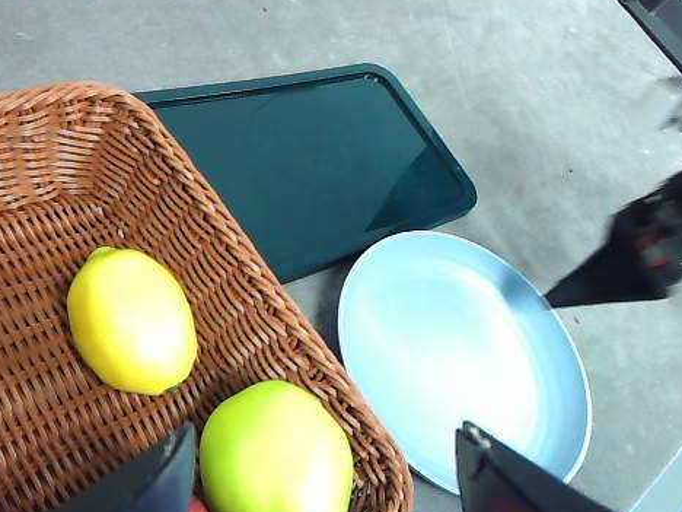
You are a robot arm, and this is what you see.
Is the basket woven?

Yes, the basket is woven.

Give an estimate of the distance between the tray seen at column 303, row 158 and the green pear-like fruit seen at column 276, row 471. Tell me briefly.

Roughly 27.9 centimetres in a straight line.

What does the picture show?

It shows a basket of fruit next to a dark tray and a pale blue plate on a grey surface.

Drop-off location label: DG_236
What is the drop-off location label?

The drop-off location label is DG_236.

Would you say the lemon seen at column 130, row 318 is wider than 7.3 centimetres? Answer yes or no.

no

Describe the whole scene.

A brown woven basket holding a yellow fruit and a green fruit sits on a grey surface. Beside it are a dark green tray and a light blue round plate. Dark gripper parts show at the bottom edge, and a blurry dark object reaches in from the right.

